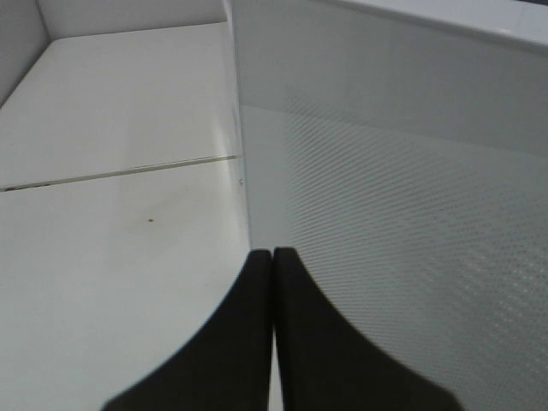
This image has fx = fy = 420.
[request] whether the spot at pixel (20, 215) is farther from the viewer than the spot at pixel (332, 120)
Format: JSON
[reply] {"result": true}
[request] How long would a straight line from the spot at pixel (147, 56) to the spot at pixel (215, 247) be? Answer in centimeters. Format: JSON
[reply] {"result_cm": 61.7}
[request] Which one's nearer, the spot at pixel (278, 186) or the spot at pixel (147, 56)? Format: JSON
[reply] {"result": "spot at pixel (278, 186)"}
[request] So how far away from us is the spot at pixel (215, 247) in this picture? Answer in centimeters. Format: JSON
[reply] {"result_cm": 41.5}
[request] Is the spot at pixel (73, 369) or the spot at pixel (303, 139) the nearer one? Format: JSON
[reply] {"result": "spot at pixel (303, 139)"}
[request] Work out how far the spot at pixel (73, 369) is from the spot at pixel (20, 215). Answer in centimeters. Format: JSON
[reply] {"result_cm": 22.9}
